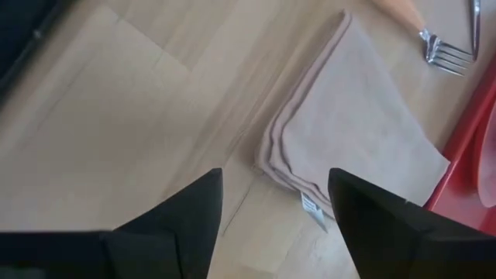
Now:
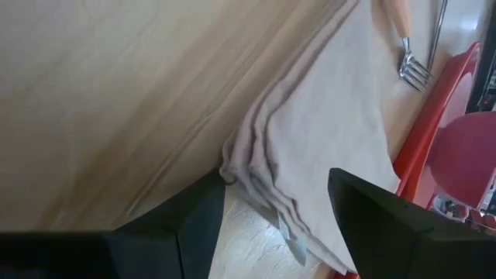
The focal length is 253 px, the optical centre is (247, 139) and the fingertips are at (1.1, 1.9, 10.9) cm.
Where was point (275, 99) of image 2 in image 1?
[286, 115]
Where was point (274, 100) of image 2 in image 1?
[285, 115]
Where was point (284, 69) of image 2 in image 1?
[290, 92]
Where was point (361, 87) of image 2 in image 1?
[374, 86]
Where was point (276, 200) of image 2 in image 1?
[298, 185]
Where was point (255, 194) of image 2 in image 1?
[280, 181]
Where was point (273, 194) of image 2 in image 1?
[294, 180]
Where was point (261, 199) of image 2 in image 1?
[286, 185]
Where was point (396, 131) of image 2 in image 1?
[440, 114]
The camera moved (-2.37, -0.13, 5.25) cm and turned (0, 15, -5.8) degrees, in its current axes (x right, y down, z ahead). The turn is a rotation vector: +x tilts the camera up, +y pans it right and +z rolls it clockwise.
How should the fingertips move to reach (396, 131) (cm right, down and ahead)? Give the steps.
Same point in image 1: (440, 114)
Lens distortion: small
Corrected for the turn = (440, 114) rotated by (0, -15, 5.8) degrees = (352, 131)
Shift in x = 352 − 396 = -44 px
Pixels from centre = 352 − 247 = 105 px
Depth = (focal length × move right − pixels from centre × move ahead) ÷ shift = (253 × (-2.37) − 105 × 5.25) ÷ (-44) = (-599.61 − 551.25) ÷ (-44) = -1150.86 ÷ (-44) = 26.2 cm
Right of the camera = (x − centre x) × depth ÷ focal length = (396 − 247) × 26.2 ÷ 253 = 15.4 cm
Down from the camera = (y − centre y) × depth ÷ focal length = (131 − 139) × 26.2 ÷ 253 = -0.8 cm
From the fingertips = (right, down, depth) − fingertips = (15.4, -0.8, 26.2) − (1.1, 1.9, 10.9) = (14.3, -2.7, 15.3) cm
Between the fingers? no
